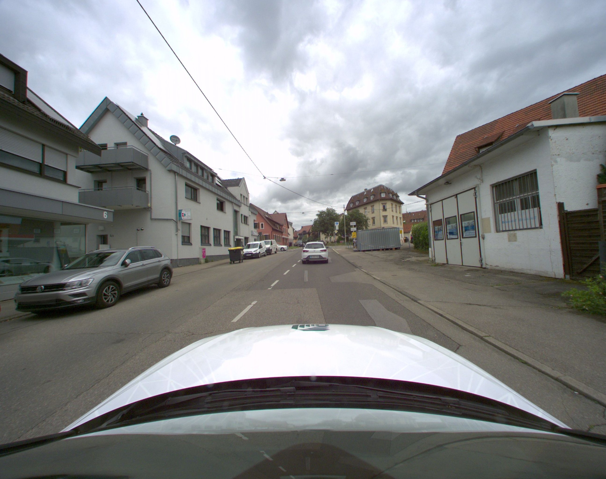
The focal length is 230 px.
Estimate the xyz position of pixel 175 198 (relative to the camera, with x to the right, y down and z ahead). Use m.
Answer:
(-9.79, -2.92, 16.91)

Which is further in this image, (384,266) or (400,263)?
(400,263)

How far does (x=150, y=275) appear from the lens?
8.01 meters

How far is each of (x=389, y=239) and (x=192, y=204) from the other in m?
18.7

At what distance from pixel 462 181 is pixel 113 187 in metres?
22.3

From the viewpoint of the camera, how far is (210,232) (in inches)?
870

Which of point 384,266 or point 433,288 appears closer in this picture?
point 433,288

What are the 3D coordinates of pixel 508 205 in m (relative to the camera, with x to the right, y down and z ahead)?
(7.65, -1.23, 8.60)

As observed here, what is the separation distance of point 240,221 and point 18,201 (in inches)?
901

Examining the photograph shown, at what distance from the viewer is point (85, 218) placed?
9.51 m

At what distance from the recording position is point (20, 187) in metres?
8.41

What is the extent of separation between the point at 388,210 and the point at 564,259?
55.8 metres

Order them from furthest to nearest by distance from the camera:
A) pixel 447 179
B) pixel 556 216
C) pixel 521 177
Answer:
pixel 447 179, pixel 521 177, pixel 556 216

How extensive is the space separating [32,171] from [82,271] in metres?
8.80

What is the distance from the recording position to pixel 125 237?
1660cm

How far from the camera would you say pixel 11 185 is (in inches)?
321

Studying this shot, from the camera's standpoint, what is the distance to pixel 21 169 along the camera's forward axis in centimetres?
857

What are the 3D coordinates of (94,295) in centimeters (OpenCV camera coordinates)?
(-546, 144, 581)

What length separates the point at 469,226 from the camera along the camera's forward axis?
381 inches

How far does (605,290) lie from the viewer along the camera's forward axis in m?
3.88

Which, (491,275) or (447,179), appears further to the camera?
(447,179)

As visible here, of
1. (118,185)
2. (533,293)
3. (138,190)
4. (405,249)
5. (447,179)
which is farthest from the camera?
(405,249)

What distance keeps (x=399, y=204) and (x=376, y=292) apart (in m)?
64.7
